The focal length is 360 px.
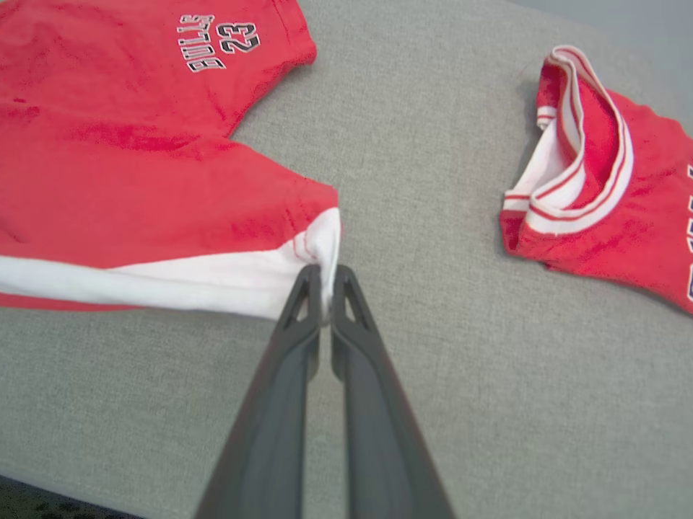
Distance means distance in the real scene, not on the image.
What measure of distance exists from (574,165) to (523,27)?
200 millimetres

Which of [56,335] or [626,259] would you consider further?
[626,259]

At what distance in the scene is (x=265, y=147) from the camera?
25.4 centimetres

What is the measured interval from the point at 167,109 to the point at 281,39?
10.4cm

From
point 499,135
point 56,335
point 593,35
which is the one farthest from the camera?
point 593,35

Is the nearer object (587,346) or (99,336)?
(99,336)

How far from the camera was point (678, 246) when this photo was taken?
0.256 meters

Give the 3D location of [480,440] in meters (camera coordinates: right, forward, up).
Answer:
(0.085, 0.228, -0.115)

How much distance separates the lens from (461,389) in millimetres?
233

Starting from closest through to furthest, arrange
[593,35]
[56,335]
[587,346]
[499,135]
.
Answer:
[56,335] < [587,346] < [499,135] < [593,35]

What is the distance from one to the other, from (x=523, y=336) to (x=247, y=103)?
0.837 ft

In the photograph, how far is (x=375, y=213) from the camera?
0.826 ft

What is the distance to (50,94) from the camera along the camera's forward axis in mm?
231

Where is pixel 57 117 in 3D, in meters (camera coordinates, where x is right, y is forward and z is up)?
(-0.192, 0.220, 0.095)

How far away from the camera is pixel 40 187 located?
0.210m

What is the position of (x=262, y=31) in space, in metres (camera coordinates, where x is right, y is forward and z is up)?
(-0.067, 0.275, 0.183)

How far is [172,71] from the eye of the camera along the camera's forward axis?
0.833 ft

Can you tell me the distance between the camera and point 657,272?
25.2 cm

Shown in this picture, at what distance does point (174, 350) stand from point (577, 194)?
27.9 cm

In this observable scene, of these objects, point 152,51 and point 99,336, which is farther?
point 152,51

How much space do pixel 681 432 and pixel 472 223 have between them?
8.10 inches

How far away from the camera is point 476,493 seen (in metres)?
0.221

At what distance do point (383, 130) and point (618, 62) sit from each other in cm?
26.7
